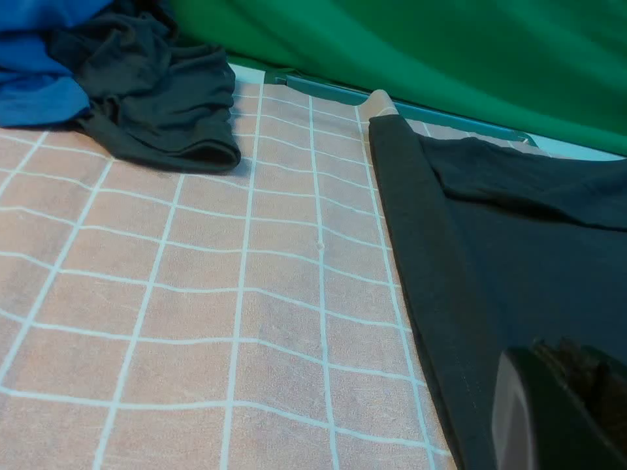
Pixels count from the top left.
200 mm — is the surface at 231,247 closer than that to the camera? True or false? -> False
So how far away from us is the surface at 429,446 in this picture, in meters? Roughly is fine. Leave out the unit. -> 0.28
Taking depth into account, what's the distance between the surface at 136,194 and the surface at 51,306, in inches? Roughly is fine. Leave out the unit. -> 4
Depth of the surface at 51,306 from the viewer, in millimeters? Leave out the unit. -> 290
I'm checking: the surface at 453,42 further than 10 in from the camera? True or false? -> True
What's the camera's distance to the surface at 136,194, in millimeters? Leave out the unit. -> 381
